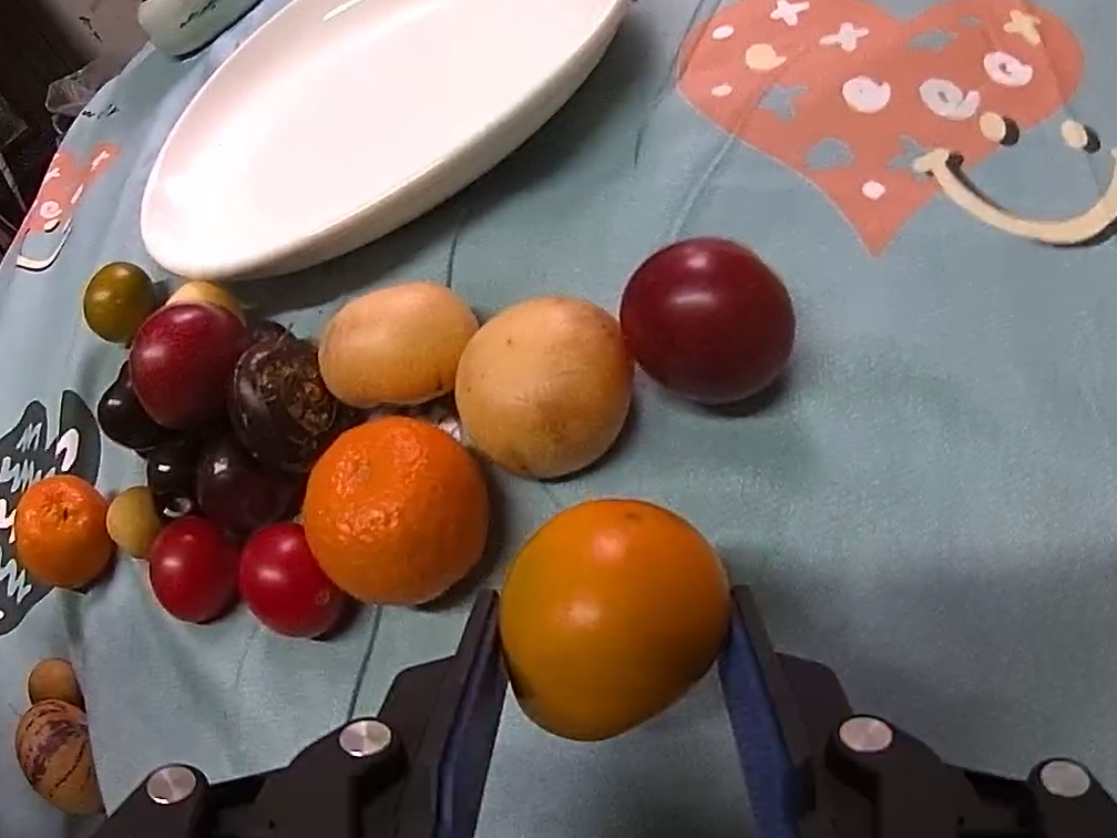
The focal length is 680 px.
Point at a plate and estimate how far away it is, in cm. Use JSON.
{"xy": [420, 64], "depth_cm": 27.6}
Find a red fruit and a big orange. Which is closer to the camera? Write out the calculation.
Red fruit: at (704, 309), depth ~ 14.5 cm
Big orange: at (617, 600), depth ~ 9.9 cm
Comparison: 9.9 < 14.5
Closer to the camera: big orange
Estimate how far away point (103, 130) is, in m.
0.415
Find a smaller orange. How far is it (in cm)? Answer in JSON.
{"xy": [63, 544], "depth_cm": 19.0}
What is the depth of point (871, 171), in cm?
18.7
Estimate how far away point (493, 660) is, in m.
0.104
